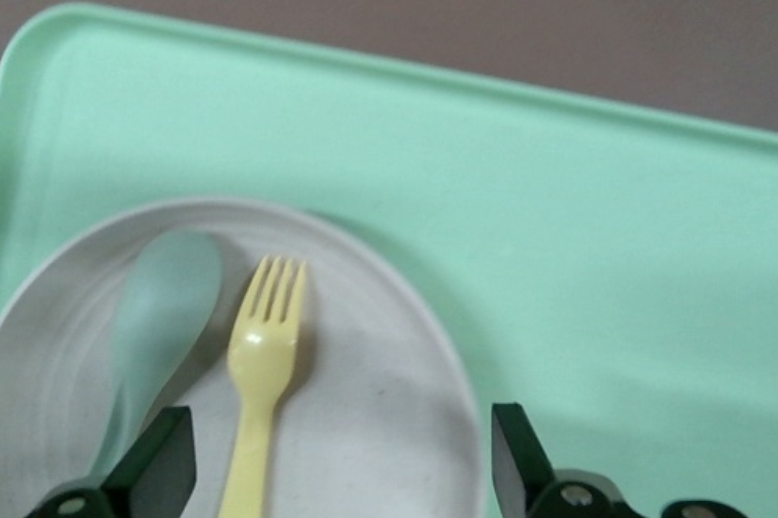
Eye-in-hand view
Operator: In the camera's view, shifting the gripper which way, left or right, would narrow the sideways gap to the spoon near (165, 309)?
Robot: Left.
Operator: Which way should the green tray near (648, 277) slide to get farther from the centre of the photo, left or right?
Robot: Right.
